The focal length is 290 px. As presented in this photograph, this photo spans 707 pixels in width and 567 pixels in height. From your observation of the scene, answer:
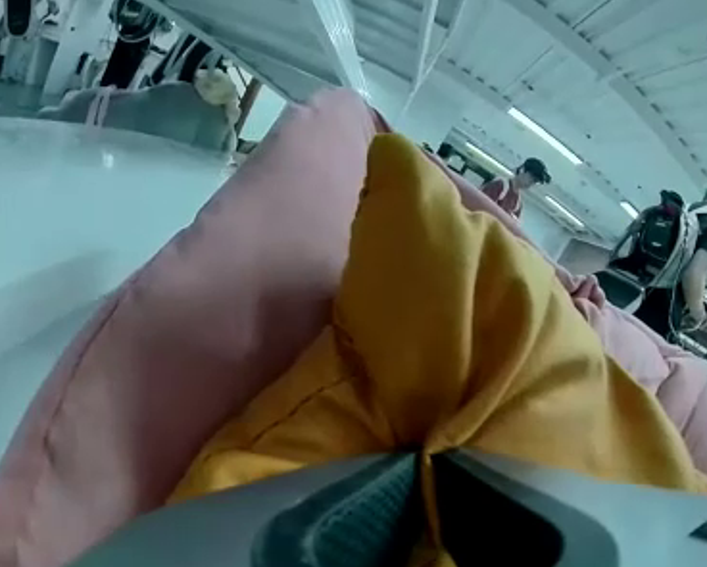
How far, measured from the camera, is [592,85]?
6.530 ft

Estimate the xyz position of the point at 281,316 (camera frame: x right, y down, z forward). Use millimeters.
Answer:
(-31, 14, 127)

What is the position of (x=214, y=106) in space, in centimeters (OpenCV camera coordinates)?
(-57.3, -69.2, 105.3)

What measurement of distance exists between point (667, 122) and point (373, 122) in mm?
3506

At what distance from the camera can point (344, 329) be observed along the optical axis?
0.407 feet

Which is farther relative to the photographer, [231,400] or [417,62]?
[417,62]

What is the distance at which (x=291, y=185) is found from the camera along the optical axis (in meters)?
0.149

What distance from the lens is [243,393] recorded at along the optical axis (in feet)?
0.366

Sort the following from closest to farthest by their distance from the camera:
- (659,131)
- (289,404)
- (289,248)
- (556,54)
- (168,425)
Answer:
(168,425), (289,404), (289,248), (659,131), (556,54)

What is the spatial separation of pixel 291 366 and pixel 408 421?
2.10 inches

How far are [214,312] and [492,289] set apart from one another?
0.366ft

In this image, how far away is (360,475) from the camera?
0.251 ft

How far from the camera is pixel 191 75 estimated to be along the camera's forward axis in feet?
3.029

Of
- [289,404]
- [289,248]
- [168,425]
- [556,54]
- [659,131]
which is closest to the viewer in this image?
[168,425]

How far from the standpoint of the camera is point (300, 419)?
0.113m

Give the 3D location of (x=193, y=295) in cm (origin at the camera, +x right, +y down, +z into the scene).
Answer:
(-6.4, 0.4, 11.4)

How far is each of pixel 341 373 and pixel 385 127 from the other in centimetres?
19.9

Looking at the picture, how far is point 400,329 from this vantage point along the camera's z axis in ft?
0.362

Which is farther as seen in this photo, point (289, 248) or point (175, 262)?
point (289, 248)

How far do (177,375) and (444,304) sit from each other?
0.102 m

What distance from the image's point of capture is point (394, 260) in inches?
4.45

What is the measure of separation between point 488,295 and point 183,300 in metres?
0.121

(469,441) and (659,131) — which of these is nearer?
(469,441)
